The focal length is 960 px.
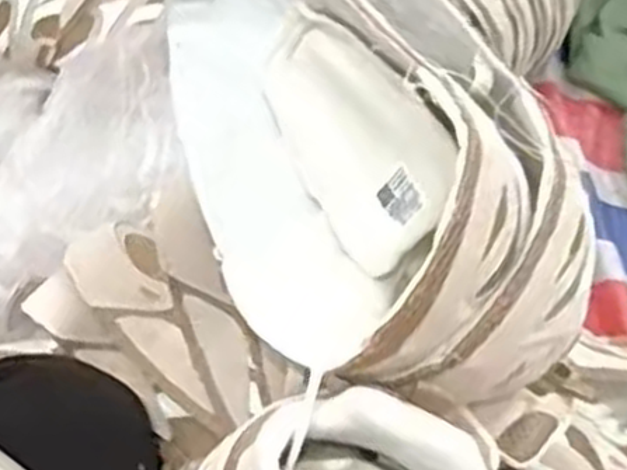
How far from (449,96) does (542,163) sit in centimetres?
5.2

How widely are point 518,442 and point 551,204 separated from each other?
0.141 m

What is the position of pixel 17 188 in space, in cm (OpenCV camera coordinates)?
(-24.5, -3.8, 78.0)

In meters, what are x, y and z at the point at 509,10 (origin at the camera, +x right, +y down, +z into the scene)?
(0.195, -0.224, 0.971)

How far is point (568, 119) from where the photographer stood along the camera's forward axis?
1074 millimetres

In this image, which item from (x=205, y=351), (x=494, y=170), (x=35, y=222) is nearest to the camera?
(x=494, y=170)

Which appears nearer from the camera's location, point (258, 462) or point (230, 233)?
point (258, 462)

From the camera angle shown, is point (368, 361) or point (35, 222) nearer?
point (368, 361)

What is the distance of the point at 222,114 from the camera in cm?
48.7

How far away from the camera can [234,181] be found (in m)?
0.482

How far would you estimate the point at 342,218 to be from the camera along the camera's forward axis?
1.550 ft

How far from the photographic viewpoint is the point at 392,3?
1.558ft

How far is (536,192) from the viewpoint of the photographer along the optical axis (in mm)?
390

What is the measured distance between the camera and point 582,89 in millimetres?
1078

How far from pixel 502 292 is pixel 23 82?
27.68 inches

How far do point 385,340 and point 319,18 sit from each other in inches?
6.76

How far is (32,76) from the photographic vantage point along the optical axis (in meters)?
0.979

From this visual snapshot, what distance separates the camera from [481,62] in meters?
0.424

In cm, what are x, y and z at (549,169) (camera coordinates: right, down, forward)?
(9.4, -2.7, 39.5)

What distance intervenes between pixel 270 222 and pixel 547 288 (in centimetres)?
14.3

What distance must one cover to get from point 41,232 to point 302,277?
36.4 centimetres

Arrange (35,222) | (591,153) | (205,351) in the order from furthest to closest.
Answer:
(591,153) > (35,222) > (205,351)

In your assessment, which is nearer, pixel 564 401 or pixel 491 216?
pixel 491 216
